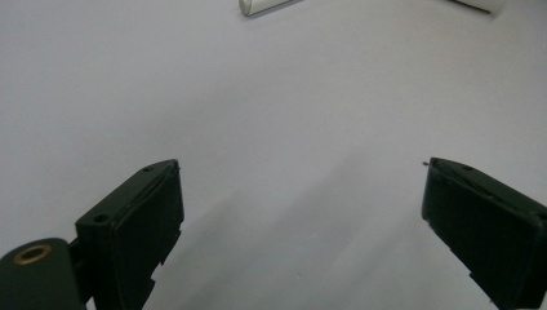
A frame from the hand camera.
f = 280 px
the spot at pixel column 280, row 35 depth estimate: 0.18 metres.
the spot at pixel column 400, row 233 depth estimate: 0.12 metres.
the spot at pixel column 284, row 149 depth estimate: 0.14 metres.
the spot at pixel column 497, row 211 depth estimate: 0.07 metres.
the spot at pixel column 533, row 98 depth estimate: 0.17 metres.
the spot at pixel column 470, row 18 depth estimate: 0.21 metres.
